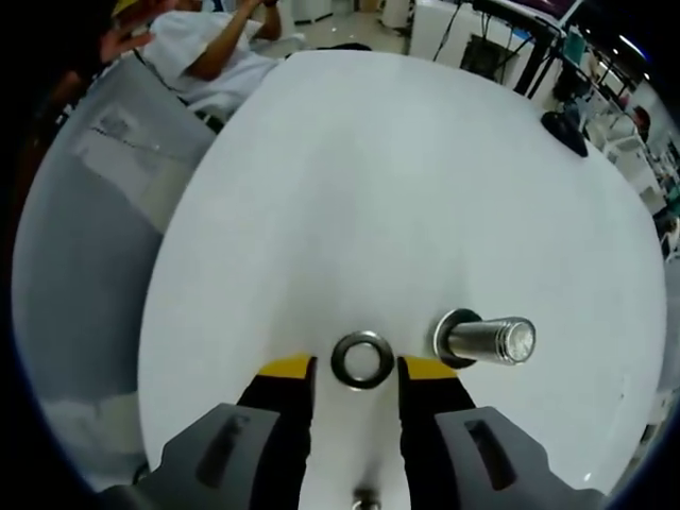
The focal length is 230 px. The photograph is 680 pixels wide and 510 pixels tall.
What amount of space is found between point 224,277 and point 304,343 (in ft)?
0.234

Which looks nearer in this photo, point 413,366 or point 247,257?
point 413,366

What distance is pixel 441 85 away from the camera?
0.204 m

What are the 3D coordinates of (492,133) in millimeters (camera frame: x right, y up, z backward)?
(154, 135, -175)

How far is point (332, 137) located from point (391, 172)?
0.204ft

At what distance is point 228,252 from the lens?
144 mm

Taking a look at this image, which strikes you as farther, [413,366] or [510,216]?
[510,216]

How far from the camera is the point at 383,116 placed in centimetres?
18.0

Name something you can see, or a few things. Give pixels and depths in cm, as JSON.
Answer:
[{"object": "large upright bolt", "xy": [482, 338], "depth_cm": 7.7}, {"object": "steel washer", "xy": [362, 360], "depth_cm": 12.0}]

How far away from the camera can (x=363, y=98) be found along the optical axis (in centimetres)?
19.1

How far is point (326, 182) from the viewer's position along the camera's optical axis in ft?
0.517

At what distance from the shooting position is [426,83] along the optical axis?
204mm

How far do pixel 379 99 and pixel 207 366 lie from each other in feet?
0.924

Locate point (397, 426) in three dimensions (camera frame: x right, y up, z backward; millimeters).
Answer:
(30, -100, -106)

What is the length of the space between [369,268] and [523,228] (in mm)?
133

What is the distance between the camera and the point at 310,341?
125 millimetres

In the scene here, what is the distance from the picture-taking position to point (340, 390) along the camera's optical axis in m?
0.115

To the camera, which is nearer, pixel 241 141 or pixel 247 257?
pixel 247 257
